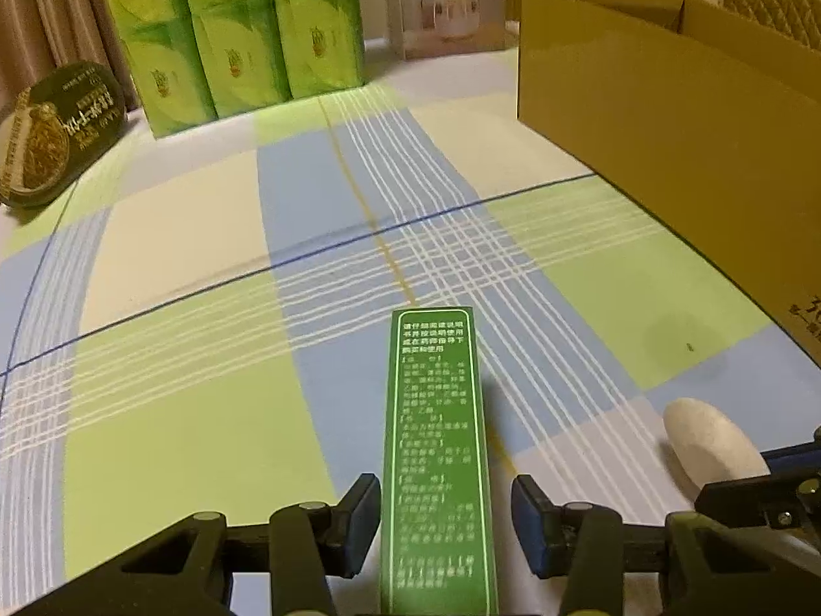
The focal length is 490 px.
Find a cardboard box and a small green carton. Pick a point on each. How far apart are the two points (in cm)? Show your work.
Cardboard box: at (768, 155), depth ≈ 19.2 cm
Small green carton: at (437, 532), depth ≈ 11.3 cm
Offset across the image ≈ 22.5 cm
Depth offset = 19.2 - 11.3 = 7.9 cm
Distance = sqrt(offset across the image^2 + depth offset^2) = sqrt(22.5^2 + 7.9^2) = 23.8 cm
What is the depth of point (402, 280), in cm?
26.7
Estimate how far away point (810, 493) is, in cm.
11.0
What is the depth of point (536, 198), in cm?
31.2
